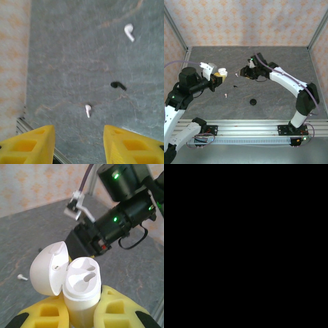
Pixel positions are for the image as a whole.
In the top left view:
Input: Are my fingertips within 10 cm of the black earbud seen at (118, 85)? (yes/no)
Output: No.
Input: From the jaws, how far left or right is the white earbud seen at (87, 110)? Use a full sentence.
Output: For the fingers to line up with the white earbud seen at (87, 110), the hand should shift 2.2 cm right.
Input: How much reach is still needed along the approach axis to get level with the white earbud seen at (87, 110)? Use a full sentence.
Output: Projected onto the approach axis, the distance from the fingertips to the white earbud seen at (87, 110) comes to 19.9 cm.
